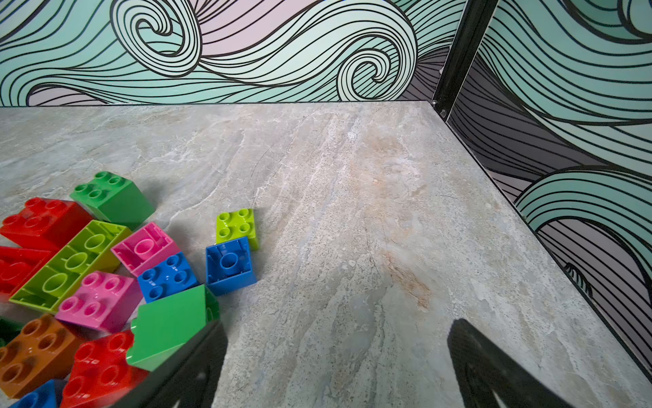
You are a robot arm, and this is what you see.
Which horizontal direction in the camera image points from the green brick seen at (168, 325) toward the long lime brick seen at (70, 262): right or left?
A. right B. left
B
With col = int(2 * x / width), which index would the green brick seen at (168, 325) get, column 1 or column 0?
A. column 0 B. column 1
A
